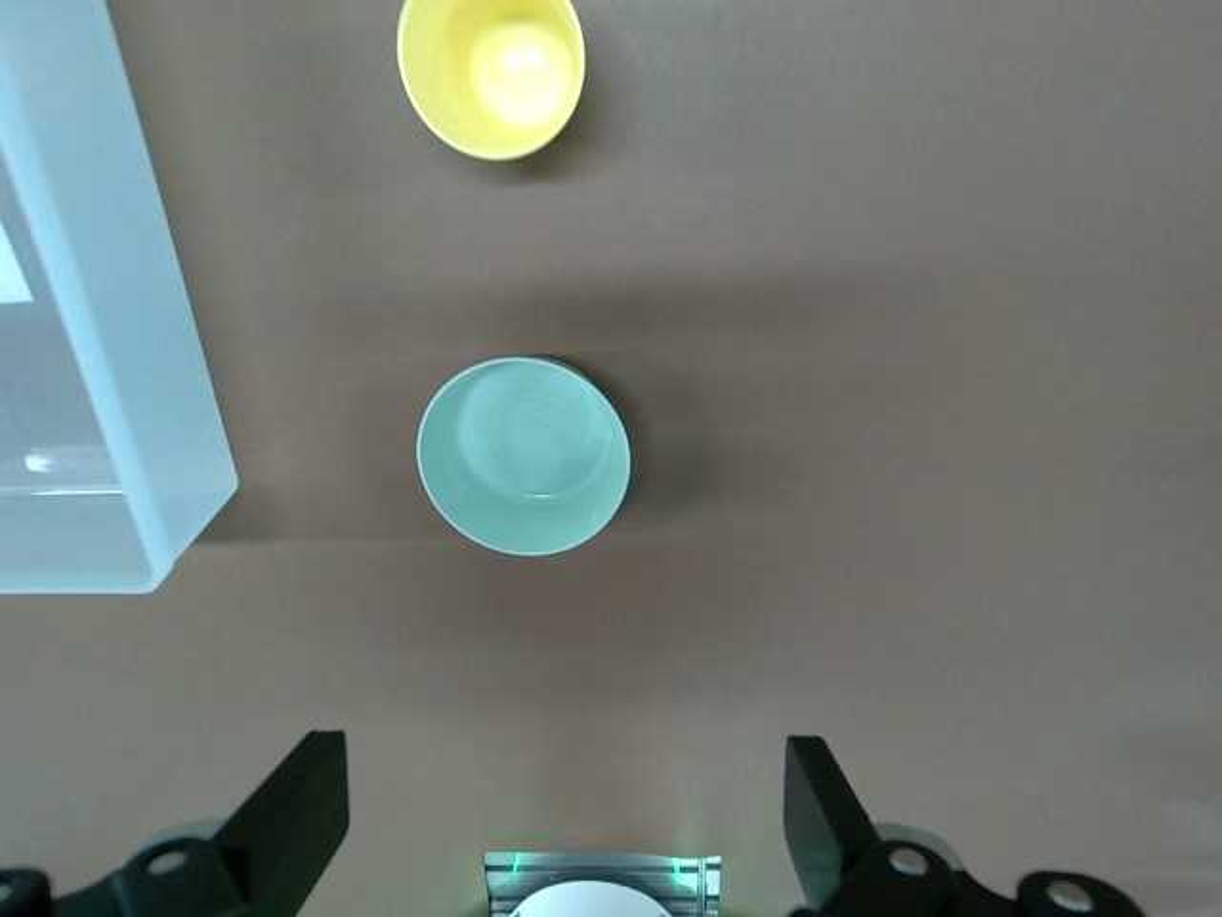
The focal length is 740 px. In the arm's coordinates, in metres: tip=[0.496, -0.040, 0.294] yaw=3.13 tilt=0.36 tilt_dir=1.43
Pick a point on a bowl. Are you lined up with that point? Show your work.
Bowl: at (526, 455)
Spot straight below the gripper: (622, 352)
Offset right in the picture ≈ -0.063 m
Offset up in the picture ≈ -0.069 m
Picture right, in the arm's axes = (cos(yaw), sin(yaw)) = (cos(3.13), sin(3.13)) = (-1.000, 0.012)
Picture up, in the arm's axes = (-sin(yaw), cos(yaw)) = (-0.012, -1.000)
Move = offset right * picture right + offset up * picture up = -0.063 * (-1.000, 0.012) + (-0.069) * (-0.012, -1.000) = (0.064, 0.068) m
New position = tip + move = (0.496, -0.040) + (0.064, 0.068) = (0.560, 0.028) m
Distance to move = sqrt(0.064^2 + 0.068^2) = 0.093 m
Lined up (within 0.02 m)? 0.093 >= 0.02, so no
